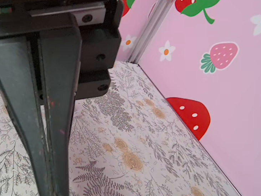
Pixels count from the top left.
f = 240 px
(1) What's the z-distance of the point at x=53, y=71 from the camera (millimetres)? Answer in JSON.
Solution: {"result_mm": 105}
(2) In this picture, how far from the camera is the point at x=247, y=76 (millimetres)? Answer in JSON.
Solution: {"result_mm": 669}
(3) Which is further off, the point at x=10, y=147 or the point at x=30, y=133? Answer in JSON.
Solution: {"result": "point at x=10, y=147"}
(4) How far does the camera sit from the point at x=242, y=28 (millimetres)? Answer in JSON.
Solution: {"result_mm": 686}
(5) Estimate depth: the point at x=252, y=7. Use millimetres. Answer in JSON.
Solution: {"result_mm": 674}
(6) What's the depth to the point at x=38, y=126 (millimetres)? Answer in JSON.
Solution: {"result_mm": 99}
